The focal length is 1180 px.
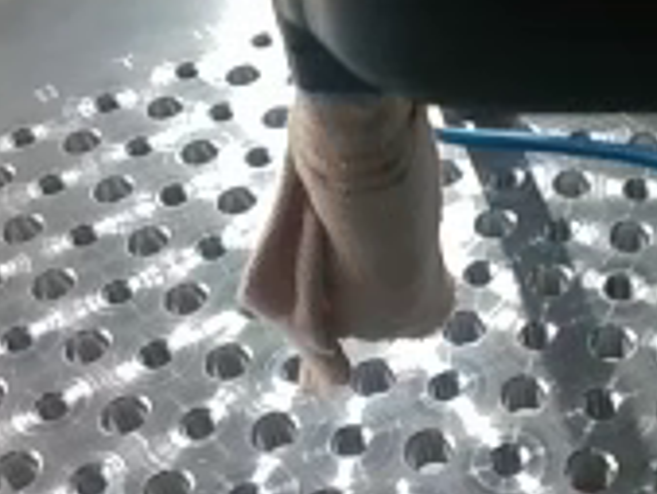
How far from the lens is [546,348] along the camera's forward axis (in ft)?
0.71

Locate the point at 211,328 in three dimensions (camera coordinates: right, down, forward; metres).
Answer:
(-0.022, 0.016, 0.235)

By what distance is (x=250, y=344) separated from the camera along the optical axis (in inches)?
9.05

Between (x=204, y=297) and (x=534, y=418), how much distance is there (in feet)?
0.24

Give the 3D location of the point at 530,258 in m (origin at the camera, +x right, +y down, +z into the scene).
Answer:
(0.040, 0.002, 0.232)

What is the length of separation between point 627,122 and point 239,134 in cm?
8.8

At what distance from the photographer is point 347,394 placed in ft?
0.71

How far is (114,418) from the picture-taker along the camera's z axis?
0.22 metres

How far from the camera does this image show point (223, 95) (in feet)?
0.94

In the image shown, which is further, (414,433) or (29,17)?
(29,17)

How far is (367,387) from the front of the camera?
217 millimetres

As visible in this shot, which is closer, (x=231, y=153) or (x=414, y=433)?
(x=414, y=433)

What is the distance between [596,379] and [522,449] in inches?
0.78

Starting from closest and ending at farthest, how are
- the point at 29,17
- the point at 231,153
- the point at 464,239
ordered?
the point at 464,239 < the point at 231,153 < the point at 29,17

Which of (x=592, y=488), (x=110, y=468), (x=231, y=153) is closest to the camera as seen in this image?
(x=592, y=488)

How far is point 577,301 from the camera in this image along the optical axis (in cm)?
22.2

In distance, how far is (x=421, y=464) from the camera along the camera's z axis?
0.20 m

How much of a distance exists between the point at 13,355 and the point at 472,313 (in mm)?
87

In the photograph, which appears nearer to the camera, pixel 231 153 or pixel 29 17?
pixel 231 153

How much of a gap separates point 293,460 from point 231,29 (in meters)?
0.14

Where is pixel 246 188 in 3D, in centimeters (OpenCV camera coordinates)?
(-1.7, -1.3, 26.2)

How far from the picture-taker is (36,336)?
24.1 centimetres
